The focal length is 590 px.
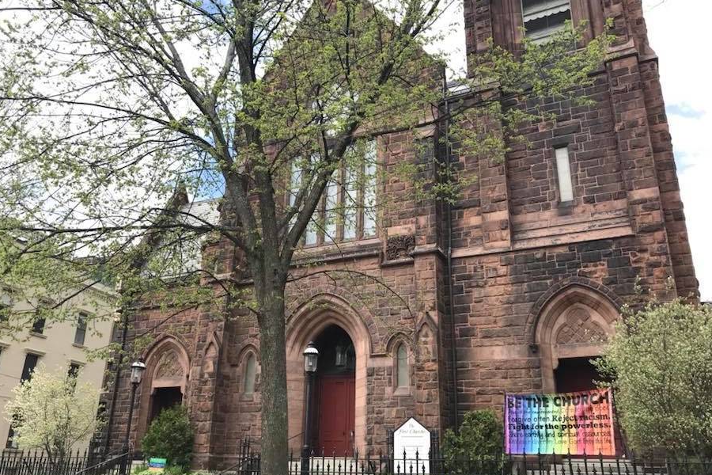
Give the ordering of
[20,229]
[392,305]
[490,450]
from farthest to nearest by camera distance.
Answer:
[392,305] → [490,450] → [20,229]

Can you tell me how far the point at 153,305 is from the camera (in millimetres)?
18238

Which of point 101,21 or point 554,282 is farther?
point 554,282

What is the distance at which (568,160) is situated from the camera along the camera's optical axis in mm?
14635

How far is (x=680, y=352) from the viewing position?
966 cm

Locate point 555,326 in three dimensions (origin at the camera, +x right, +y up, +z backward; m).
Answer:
(4.49, -2.00, -13.37)

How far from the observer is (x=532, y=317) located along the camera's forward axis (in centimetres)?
1329

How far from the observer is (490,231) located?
14.5m

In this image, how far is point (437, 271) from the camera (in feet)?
46.2

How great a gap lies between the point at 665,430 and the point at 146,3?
36.2 ft

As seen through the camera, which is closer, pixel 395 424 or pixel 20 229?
pixel 20 229

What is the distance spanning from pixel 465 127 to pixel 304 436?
9048mm

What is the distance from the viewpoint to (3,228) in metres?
9.11

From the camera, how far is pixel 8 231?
9.42 meters

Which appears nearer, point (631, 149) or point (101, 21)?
point (101, 21)

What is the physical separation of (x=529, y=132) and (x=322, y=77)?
23.8 ft

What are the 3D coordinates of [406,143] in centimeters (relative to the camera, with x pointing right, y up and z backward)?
(136, 255, -1614)

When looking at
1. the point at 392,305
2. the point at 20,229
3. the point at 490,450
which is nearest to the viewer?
the point at 20,229

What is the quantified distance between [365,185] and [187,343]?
8.87 metres

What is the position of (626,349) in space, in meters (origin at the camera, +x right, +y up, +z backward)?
(4.73, -1.95, -10.40)

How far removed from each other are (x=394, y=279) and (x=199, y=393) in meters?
5.99

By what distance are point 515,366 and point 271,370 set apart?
637 cm

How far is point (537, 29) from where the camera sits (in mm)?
16798
